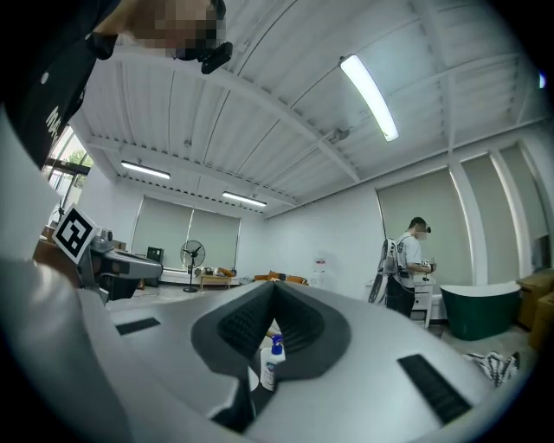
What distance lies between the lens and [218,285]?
3.648 metres

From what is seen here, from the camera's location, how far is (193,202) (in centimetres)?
385.1

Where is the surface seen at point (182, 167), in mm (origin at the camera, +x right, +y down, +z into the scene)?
(-1885, -1027, 2138)

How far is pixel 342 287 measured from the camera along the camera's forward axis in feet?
7.793

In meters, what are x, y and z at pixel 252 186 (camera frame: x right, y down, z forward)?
(-0.607, -0.786, 3.025)

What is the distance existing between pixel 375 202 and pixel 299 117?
2.092 m

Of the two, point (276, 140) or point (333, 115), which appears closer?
point (333, 115)

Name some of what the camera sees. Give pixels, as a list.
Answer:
- white bottle (269,363)

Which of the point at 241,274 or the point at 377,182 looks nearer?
the point at 377,182

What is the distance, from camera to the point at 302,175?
2710 mm

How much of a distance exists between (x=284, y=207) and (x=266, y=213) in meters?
1.112

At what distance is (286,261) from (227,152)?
3.252m

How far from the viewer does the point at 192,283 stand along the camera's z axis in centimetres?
320.4

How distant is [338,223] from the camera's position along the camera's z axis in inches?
110.50

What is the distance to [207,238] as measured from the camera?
396.9 centimetres

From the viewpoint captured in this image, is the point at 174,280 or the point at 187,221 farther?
the point at 187,221

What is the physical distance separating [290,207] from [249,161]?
81.12 inches

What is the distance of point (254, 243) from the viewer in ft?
15.766
